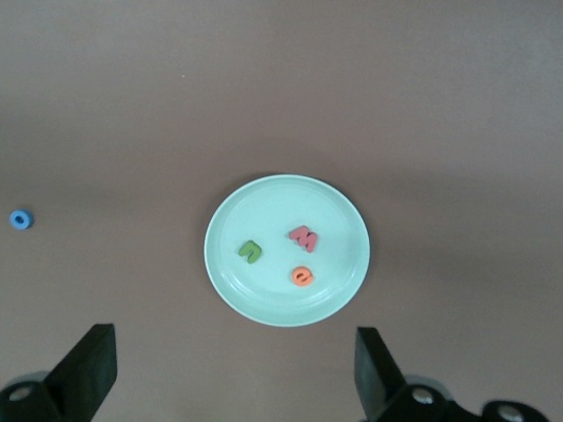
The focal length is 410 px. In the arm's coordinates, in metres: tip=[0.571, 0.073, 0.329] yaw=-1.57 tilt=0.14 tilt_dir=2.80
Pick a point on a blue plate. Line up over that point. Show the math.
Blue plate: pixel (271, 206)
Where the gripper would land: (267, 168)
Gap right in the image ≈ 0.005 m
Gap up in the image ≈ -0.045 m
Image right, in the arm's axes = (cos(yaw), sin(yaw)) = (cos(-1.57), sin(-1.57)) = (0.001, -1.000)
Image up, in the arm's axes = (-sin(yaw), cos(yaw)) = (1.000, 0.001)
Move = gap right * image right + gap up * image up = 0.005 * (0.001, -1.000) + (-0.045) * (1.000, 0.001) = (-0.045, -0.005) m
New position = tip + move = (0.571, 0.073) + (-0.045, -0.005) = (0.526, 0.068) m
Distance to move = sqrt((-0.045)^2 + (-0.005)^2) = 0.045 m
Lined up to begin with (within 0.02 m)? 0.045 >= 0.02, so no
